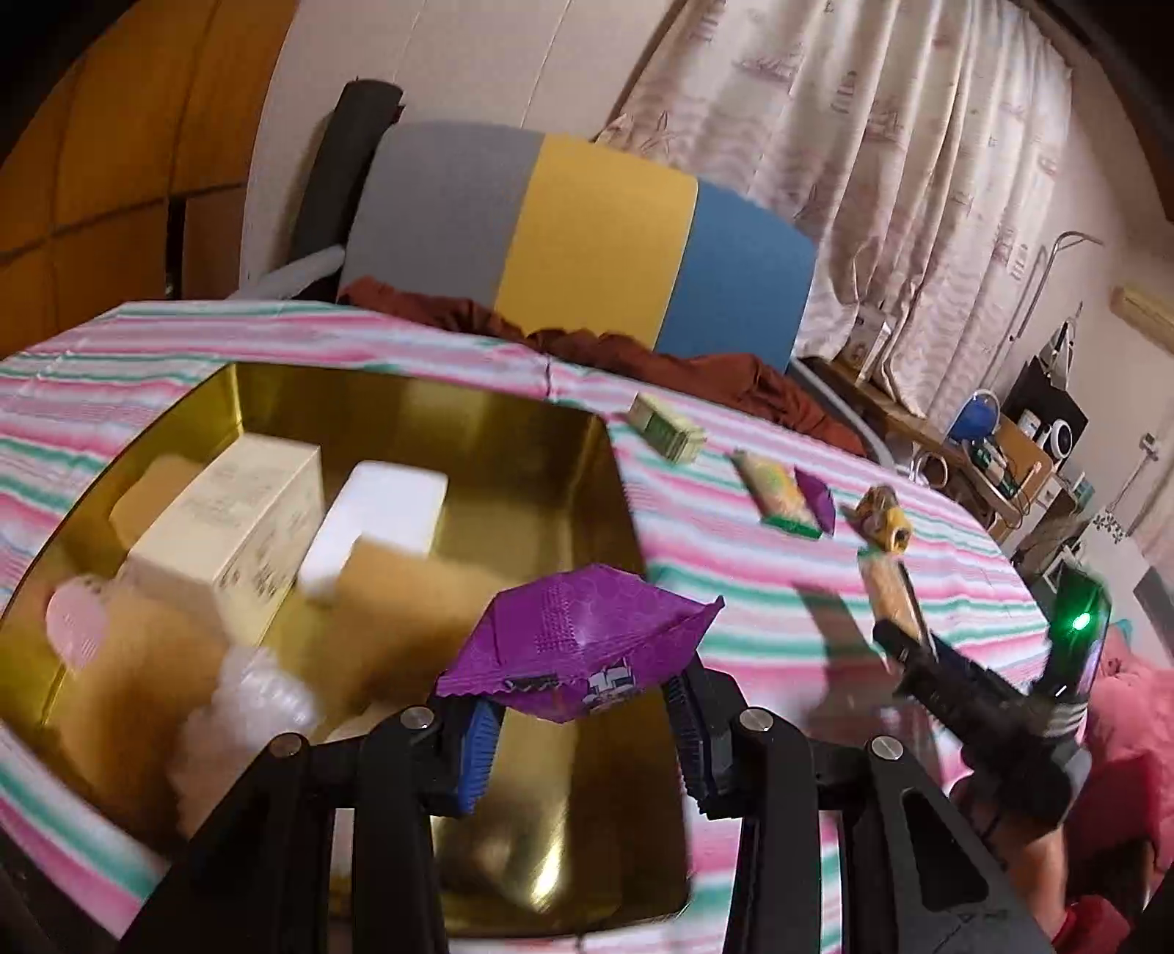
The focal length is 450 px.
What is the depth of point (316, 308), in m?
0.431
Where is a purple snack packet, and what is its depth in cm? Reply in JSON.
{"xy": [580, 650], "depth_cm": 9.1}
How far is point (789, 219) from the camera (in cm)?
100.2
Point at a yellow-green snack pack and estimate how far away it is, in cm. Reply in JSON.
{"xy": [778, 494], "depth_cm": 36.9}
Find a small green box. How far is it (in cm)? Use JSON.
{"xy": [666, 439], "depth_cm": 37.7}
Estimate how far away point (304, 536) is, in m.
0.188
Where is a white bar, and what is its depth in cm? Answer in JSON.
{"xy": [375, 507], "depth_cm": 21.6}
